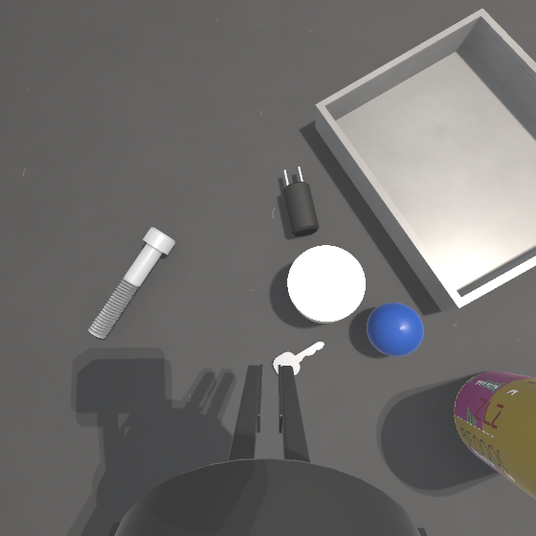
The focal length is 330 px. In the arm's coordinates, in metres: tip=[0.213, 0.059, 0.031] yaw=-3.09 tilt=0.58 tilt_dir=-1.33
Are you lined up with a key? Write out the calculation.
Key: at (296, 359)
Going straight down, the gripper lands at: (286, 358)
Error right in the picture: about 0.007 m
Error up in the picture: about 0.000 m
Picture right, in the arm's axes = (cos(yaw), sin(yaw)) = (cos(-3.09), sin(-3.09)) = (-0.999, -0.052)
Picture up, in the arm's axes = (-sin(yaw), cos(yaw)) = (0.052, -0.999)
Move = error right * picture right + error up * picture up = 0.007 * (-0.999, -0.052) + 0.000 * (0.052, -0.999) = (-0.007, 0.000) m
New position = tip + move = (0.213, 0.059) + (-0.007, 0.000) = (0.206, 0.059) m
Distance to move = sqrt((-0.007)^2 + 0.000^2) = 0.007 m
Lined up (within 0.02 m)? 0.007 < 0.02, so yes
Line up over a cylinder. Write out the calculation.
Cylinder: at (326, 283)
Going straight down, the gripper lands at: (286, 358)
Error right in the picture: about 0.032 m
Error up in the picture: about 0.056 m
Picture right, in the arm's axes = (cos(yaw), sin(yaw)) = (cos(-3.09), sin(-3.09)) = (-0.999, -0.052)
Picture up, in the arm's axes = (-sin(yaw), cos(yaw)) = (0.052, -0.999)
Move = error right * picture right + error up * picture up = 0.032 * (-0.999, -0.052) + 0.056 * (0.052, -0.999) = (-0.029, -0.058) m
New position = tip + move = (0.213, 0.059) + (-0.029, -0.058) = (0.184, 0.001) m
Distance to move = sqrt((-0.029)^2 + (-0.058)^2) = 0.065 m
Lined up before the move (within 0.02 m)? 0.065 >= 0.02, so no
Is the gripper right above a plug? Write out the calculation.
Plug: at (301, 208)
Going straight down, the gripper lands at: (286, 358)
Error right in the picture: about 0.012 m
Error up in the picture: about 0.123 m
Picture right, in the arm's axes = (cos(yaw), sin(yaw)) = (cos(-3.09), sin(-3.09)) = (-0.999, -0.052)
Picture up, in the arm's axes = (-sin(yaw), cos(yaw)) = (0.052, -0.999)
Move = error right * picture right + error up * picture up = 0.012 * (-0.999, -0.052) + 0.123 * (0.052, -0.999) = (-0.006, -0.124) m
New position = tip + move = (0.213, 0.059) + (-0.006, -0.124) = (0.207, -0.065) m
Distance to move = sqrt((-0.006)^2 + (-0.124)^2) = 0.124 m
Lined up (within 0.02 m)? 0.124 >= 0.02, so no
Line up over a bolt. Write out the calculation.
Bolt: at (132, 280)
Going straight down, the gripper lands at: (286, 358)
Error right in the picture: about -0.132 m
Error up in the picture: about 0.063 m
Picture right, in the arm's axes = (cos(yaw), sin(yaw)) = (cos(-3.09), sin(-3.09)) = (-0.999, -0.052)
Picture up, in the arm's axes = (-sin(yaw), cos(yaw)) = (0.052, -0.999)
Move = error right * picture right + error up * picture up = -0.132 * (-0.999, -0.052) + 0.063 * (0.052, -0.999) = (0.135, -0.056) m
New position = tip + move = (0.213, 0.059) + (0.135, -0.056) = (0.348, 0.003) m
Distance to move = sqrt(0.135^2 + (-0.056)^2) = 0.146 m
Lined up before the move (within 0.02 m)? 0.146 >= 0.02, so no
